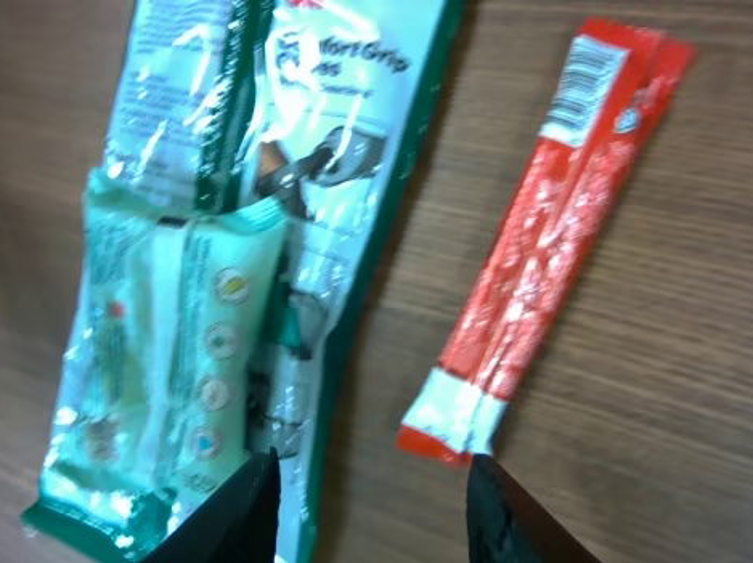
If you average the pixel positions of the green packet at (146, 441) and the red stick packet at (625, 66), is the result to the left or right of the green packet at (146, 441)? Right.
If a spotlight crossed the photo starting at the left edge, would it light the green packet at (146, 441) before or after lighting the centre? Before.
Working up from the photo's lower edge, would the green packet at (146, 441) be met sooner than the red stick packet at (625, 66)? Yes.
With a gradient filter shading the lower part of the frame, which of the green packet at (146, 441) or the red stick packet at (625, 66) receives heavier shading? The green packet.
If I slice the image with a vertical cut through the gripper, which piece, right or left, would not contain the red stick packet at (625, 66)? Left.
